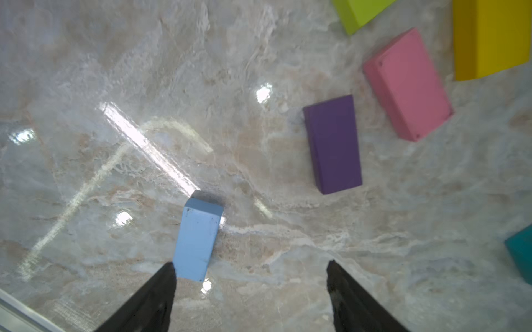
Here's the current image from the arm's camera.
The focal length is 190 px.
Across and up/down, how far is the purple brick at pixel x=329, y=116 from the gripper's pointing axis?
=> Right: 50mm / up: 59mm.
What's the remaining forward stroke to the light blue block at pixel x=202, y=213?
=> About 49mm.
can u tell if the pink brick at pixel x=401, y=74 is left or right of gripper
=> Right.
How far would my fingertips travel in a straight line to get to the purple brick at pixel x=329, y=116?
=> About 101mm.
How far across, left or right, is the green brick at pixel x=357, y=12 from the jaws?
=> Right: 60mm.
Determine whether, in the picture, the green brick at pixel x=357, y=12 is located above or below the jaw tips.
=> Above.
